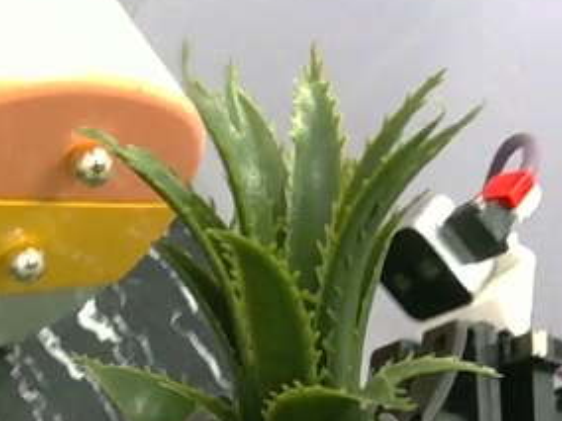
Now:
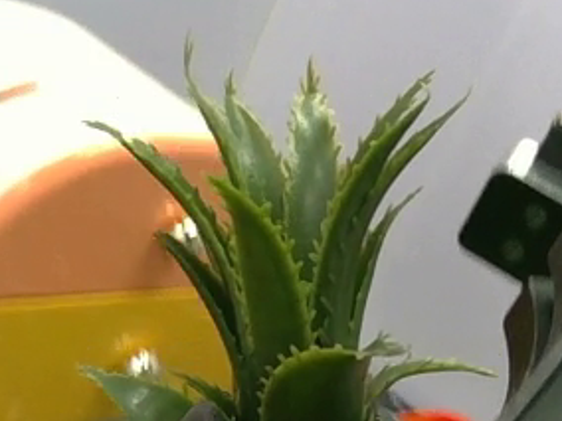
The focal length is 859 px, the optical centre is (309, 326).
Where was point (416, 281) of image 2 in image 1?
hidden
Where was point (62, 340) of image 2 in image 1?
out of view
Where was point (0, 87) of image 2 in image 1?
out of view
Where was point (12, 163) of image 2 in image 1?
out of view
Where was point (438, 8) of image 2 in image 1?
out of view
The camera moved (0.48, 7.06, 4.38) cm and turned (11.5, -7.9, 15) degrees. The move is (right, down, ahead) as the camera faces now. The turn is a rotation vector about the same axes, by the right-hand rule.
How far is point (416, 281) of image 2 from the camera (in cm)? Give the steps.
Match in image 1: hidden, so can't triangulate
Estimated depth ≈ 84.6 cm
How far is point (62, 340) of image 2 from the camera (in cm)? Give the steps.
Match in image 1: out of view, so can't triangulate
Estimated depth ≈ 39.3 cm
